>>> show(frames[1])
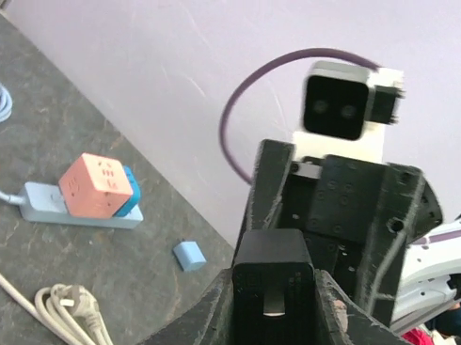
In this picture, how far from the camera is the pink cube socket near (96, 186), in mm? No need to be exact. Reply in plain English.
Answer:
Approximately 495 mm.
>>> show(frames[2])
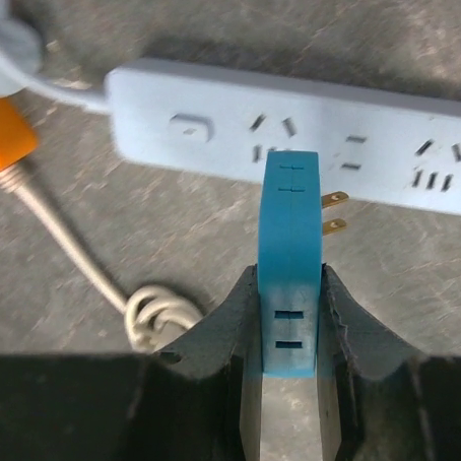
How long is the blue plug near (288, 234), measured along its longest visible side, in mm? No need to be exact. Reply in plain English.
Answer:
68 mm or so.
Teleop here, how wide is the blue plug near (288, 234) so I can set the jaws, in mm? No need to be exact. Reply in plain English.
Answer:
Approximately 16 mm.
